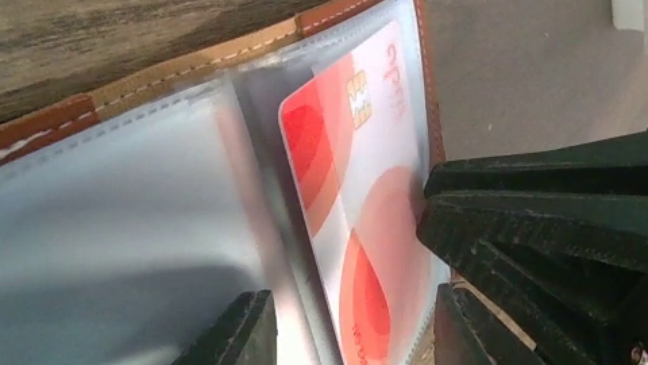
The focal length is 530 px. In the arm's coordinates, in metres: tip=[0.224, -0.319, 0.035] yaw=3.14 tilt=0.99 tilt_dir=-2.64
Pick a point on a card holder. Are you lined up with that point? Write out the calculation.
Card holder: at (81, 260)
Going straight down, the gripper lands at: (278, 300)
Gap right in the image ≈ -0.039 m
Gap up in the image ≈ 0.016 m
Image right, in the arm's axes = (cos(yaw), sin(yaw)) = (cos(3.14), sin(3.14)) = (-1.000, 0.002)
Image up, in the arm's axes = (-sin(yaw), cos(yaw)) = (-0.002, -1.000)
Move = gap right · image right + gap up · image up = -0.039 · (-1.000, 0.002) + 0.016 · (-0.002, -1.000) = (0.039, -0.016) m
Goal = tip + move = (0.224, -0.319) + (0.039, -0.016) = (0.263, -0.335) m
Length of the move = √(0.039² + (-0.016)²) = 0.042 m
Lined up (within 0.02 m)? 0.042 ≥ 0.02, so no
